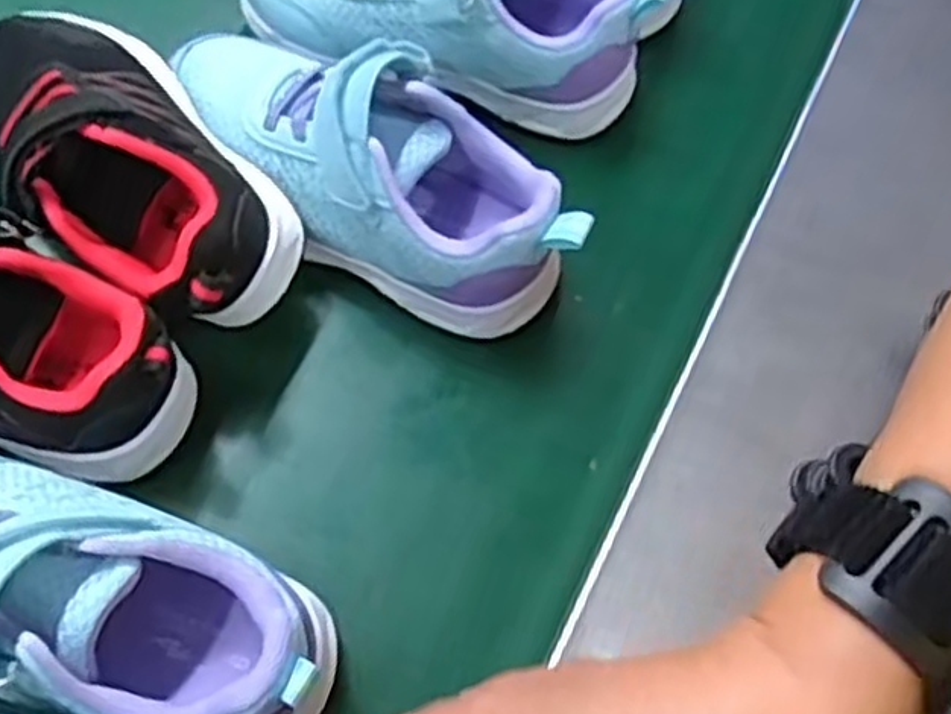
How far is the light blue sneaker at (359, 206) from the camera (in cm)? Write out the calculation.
Edges: (204, 35), (522, 327)
Real span across the line of sight ~ 17.3 cm
Span in pixels = sqrt((522 - 204)**2 + (327 - 35)**2) = 432 px
Focal length ~ 1020 px
Distance from the camera = focal length * real span / span in pixels = 1020 * 17.3 / 432 = 40.8 cm
